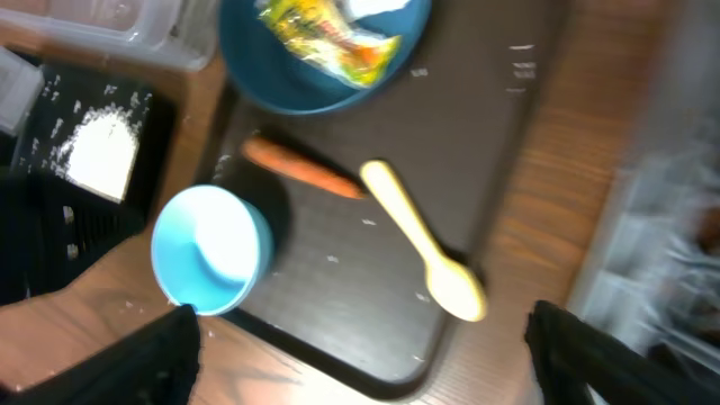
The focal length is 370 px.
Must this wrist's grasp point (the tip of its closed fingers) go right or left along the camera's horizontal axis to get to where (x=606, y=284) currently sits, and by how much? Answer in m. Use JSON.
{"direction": "right", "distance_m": 0.161}

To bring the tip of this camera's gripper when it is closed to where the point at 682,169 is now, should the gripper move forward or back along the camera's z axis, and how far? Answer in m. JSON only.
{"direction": "forward", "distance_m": 0.107}

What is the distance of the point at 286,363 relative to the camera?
0.36m

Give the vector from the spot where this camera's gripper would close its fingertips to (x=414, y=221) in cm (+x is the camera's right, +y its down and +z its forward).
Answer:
(5.1, -1.7, 22.5)

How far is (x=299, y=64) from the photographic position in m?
0.37

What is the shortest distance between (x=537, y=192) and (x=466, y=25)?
0.16 meters

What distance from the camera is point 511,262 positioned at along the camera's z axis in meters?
0.31

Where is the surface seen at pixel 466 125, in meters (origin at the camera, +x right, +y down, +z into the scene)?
(0.096, -0.066, 0.320)

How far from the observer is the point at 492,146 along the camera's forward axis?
1.024ft

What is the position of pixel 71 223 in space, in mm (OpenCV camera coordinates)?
(-168, 13, 213)

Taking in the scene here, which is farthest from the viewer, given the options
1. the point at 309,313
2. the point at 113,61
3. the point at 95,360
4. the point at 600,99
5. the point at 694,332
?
the point at 113,61

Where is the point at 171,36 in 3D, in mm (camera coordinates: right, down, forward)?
(-182, -162, 357)

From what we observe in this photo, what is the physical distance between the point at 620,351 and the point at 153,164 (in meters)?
0.45

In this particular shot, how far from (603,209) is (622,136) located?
60 millimetres

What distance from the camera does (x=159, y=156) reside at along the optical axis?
0.42 meters

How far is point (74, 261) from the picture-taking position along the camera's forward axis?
0.683ft

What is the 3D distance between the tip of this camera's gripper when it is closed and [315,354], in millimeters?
281

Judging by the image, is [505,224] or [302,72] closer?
[505,224]

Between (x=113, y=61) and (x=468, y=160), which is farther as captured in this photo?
(x=113, y=61)

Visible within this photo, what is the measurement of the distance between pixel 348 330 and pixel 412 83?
23.7 centimetres

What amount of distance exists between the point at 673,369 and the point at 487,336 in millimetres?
125

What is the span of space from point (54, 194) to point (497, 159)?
30.9cm

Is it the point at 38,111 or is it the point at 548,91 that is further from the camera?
the point at 38,111

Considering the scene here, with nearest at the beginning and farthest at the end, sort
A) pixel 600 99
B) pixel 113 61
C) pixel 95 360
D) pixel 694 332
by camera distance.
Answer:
pixel 95 360
pixel 694 332
pixel 600 99
pixel 113 61

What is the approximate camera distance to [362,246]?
13.46 inches

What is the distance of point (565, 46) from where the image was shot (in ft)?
0.99

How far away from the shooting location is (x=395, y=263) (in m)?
0.33
